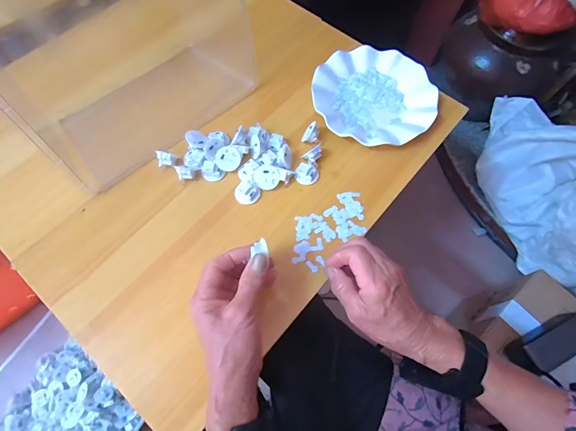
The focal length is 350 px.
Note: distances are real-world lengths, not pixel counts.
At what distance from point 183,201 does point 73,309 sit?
174mm

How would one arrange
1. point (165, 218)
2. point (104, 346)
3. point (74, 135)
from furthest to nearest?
point (74, 135), point (165, 218), point (104, 346)

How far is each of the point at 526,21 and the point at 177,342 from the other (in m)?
1.008

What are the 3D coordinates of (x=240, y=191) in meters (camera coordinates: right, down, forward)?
(-0.062, -0.031, 0.452)

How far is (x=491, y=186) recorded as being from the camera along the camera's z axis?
0.892m

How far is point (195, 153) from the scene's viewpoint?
473 millimetres

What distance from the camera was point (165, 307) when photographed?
41.6 centimetres

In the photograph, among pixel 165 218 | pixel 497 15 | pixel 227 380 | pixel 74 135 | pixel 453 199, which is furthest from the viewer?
pixel 453 199

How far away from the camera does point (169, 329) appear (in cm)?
40.7

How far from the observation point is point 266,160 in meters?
0.475

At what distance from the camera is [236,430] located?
293 mm

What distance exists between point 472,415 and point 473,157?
2.662 feet

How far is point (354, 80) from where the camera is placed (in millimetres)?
549

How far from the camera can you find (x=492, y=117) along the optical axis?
972 millimetres

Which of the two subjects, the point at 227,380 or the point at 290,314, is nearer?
the point at 227,380

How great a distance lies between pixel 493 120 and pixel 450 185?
21.1 cm

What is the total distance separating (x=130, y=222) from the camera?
0.461 metres

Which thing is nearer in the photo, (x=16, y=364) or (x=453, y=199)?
(x=16, y=364)

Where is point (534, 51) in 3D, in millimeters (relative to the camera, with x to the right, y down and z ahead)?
(618, -412, 875)

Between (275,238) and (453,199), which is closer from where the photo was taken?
(275,238)

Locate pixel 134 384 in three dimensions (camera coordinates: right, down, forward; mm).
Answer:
(-162, 178, 365)

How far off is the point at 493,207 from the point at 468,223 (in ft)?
0.306

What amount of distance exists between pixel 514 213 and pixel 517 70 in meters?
0.369
